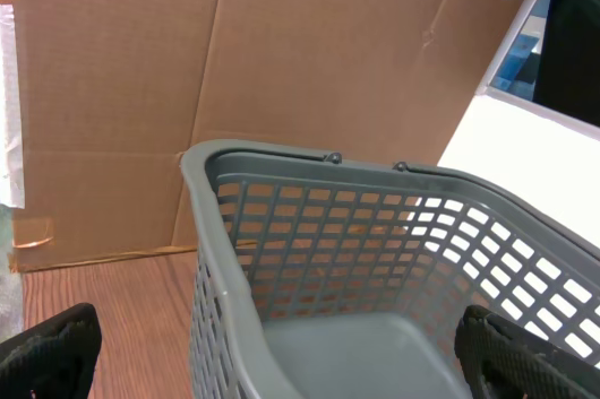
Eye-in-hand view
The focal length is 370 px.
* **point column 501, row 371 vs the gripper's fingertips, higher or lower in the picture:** lower
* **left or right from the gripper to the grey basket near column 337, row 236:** right
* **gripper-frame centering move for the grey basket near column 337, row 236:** right 74 mm; down 169 mm
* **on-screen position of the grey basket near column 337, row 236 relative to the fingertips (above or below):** above
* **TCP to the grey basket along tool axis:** 308 mm
